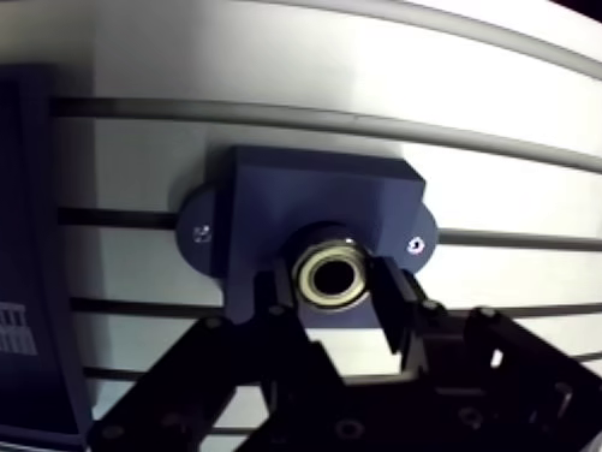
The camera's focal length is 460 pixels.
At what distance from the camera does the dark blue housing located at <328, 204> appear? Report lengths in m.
0.176m
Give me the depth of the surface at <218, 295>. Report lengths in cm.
21.8cm
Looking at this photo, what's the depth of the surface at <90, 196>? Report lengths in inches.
7.2in
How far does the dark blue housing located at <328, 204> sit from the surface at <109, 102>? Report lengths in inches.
3.8in
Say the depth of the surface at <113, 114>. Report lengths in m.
0.174m
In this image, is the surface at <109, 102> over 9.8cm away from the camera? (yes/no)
yes
